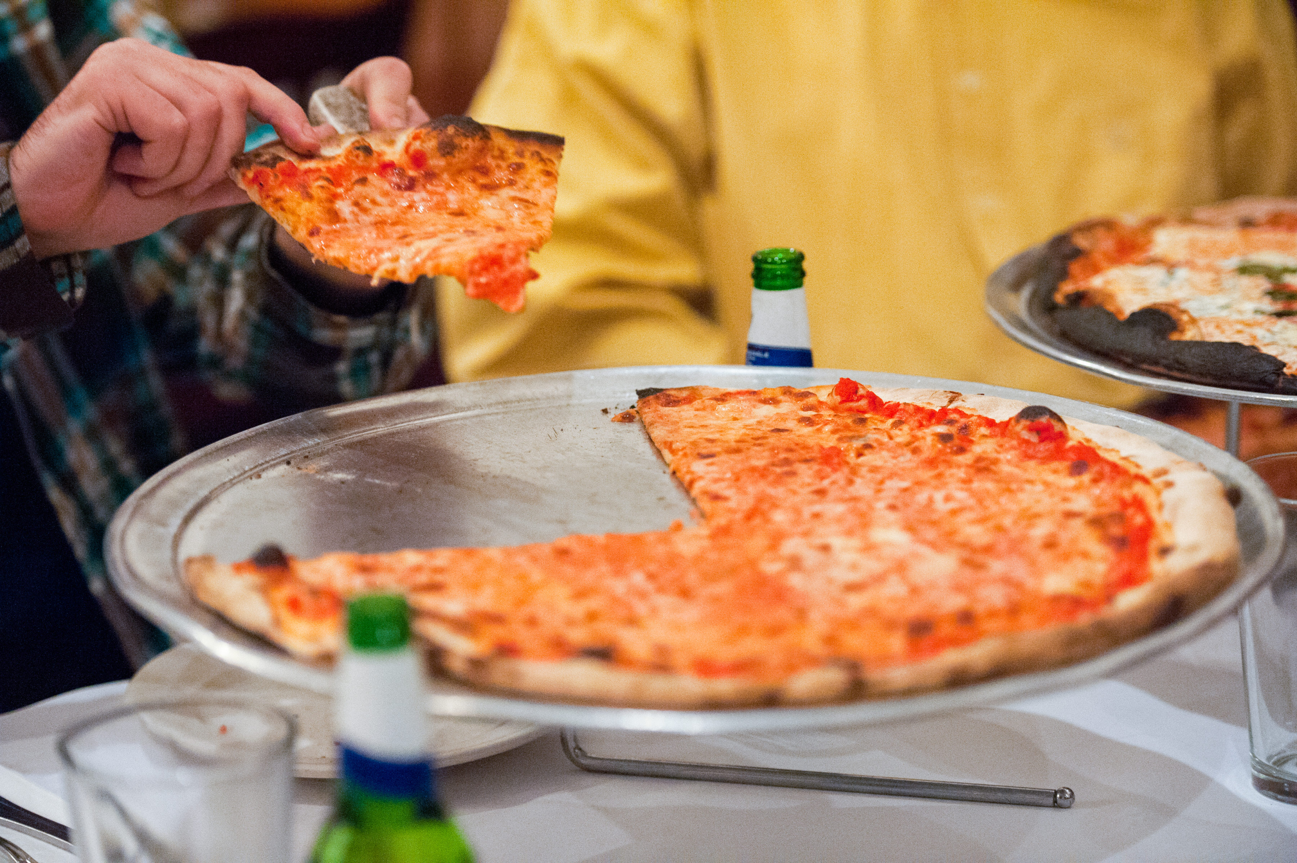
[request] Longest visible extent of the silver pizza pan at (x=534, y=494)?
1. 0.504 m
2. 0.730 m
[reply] 1
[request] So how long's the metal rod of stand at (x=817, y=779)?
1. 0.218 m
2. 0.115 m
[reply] 1
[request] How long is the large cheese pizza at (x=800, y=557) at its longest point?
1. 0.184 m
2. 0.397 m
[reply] 2
